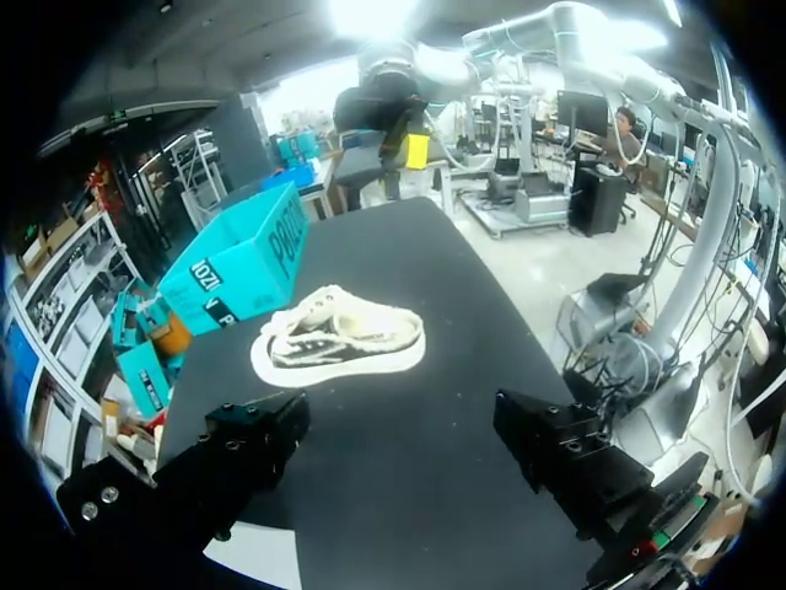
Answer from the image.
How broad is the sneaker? 4.8 in.
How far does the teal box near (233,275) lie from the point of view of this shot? 16.0 in.
